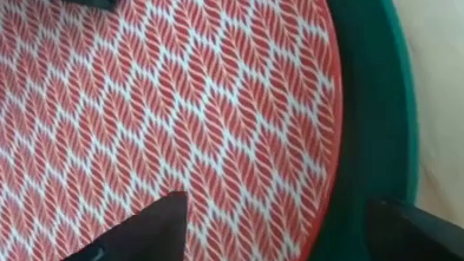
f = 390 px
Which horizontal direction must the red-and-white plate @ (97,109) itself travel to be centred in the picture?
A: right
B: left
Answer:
A
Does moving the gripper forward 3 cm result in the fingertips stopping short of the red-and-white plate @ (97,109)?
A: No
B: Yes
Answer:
B
